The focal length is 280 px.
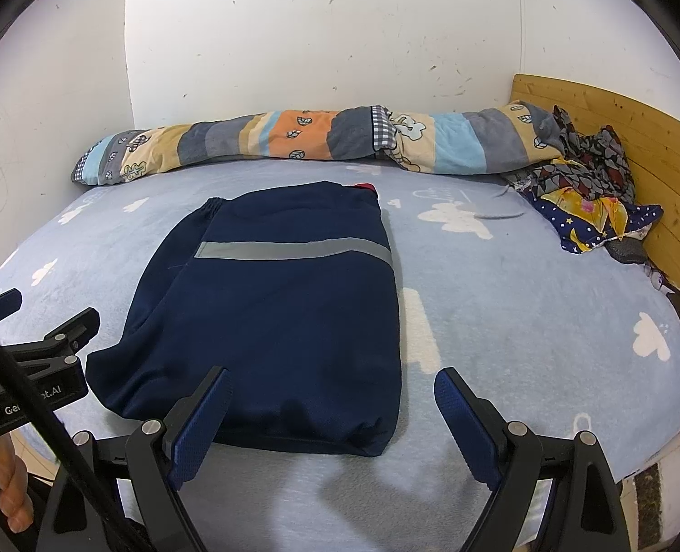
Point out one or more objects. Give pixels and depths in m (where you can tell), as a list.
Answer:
- rolled patchwork quilt (301,138): 0.661 m
- wooden headboard (610,114)

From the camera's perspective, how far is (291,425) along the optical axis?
139 millimetres

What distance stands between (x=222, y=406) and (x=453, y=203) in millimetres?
509

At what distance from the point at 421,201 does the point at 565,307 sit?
31.1 centimetres

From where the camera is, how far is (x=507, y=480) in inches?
1.75

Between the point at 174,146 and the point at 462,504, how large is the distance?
99.7 cm

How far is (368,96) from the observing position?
103.1 cm

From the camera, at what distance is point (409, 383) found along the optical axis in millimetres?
208

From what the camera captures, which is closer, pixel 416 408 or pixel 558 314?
pixel 416 408

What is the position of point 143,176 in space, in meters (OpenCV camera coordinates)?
(-0.673, -0.357, 0.744)

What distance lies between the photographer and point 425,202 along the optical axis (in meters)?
0.486

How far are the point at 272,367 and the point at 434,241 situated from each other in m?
0.292

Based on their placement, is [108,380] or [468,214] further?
[468,214]

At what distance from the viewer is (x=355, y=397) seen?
0.528 ft

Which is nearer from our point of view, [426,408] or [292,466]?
[292,466]

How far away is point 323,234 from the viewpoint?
0.955 ft

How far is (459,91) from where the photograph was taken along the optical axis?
967 mm

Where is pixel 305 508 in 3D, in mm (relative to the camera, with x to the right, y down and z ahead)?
(-22, 150, 133)
